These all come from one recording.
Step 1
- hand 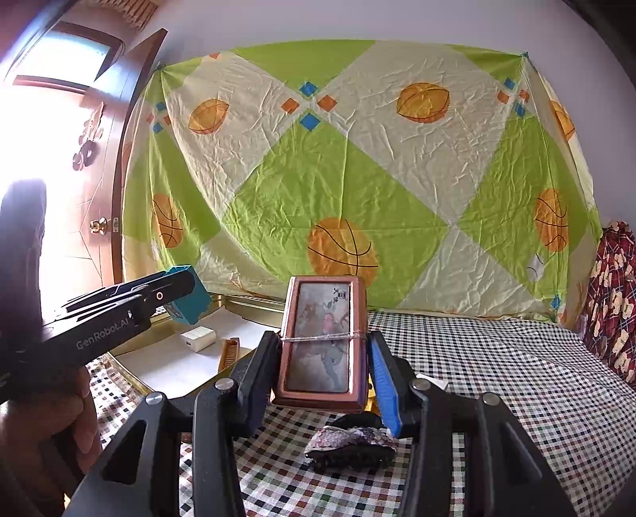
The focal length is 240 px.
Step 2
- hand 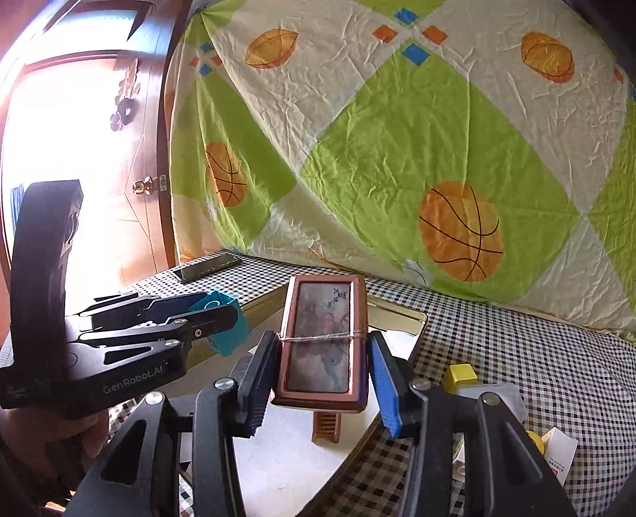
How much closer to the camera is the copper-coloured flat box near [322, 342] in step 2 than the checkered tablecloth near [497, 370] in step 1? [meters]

0.169 m.

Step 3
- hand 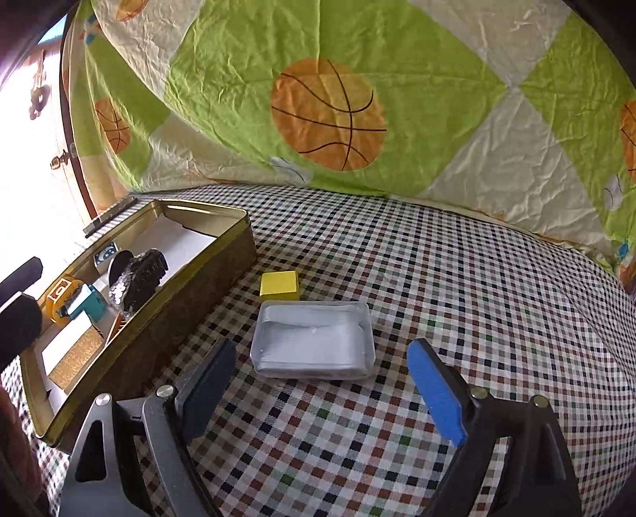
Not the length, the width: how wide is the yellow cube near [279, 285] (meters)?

About 0.030 m.

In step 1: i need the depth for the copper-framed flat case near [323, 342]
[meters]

About 0.110 m.

